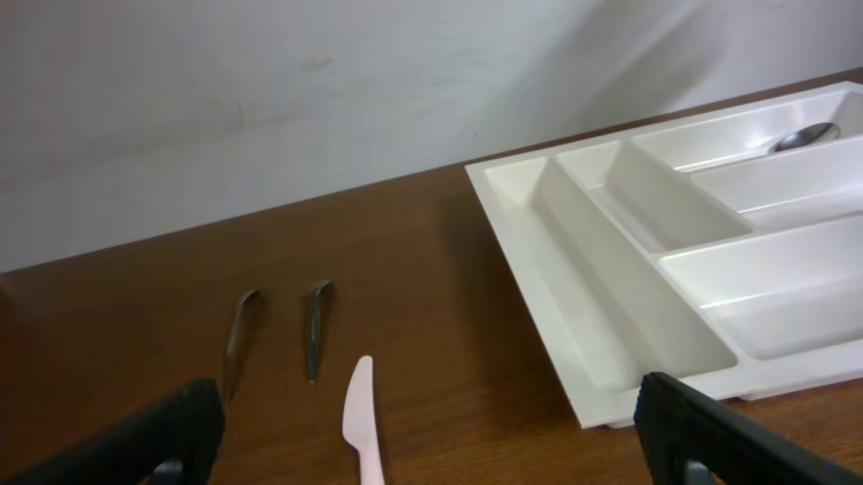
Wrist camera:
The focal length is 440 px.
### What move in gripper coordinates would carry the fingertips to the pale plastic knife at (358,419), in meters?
Left by 0.050 m; down by 0.161 m; forward by 0.139 m

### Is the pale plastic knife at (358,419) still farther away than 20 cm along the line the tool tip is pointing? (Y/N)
N

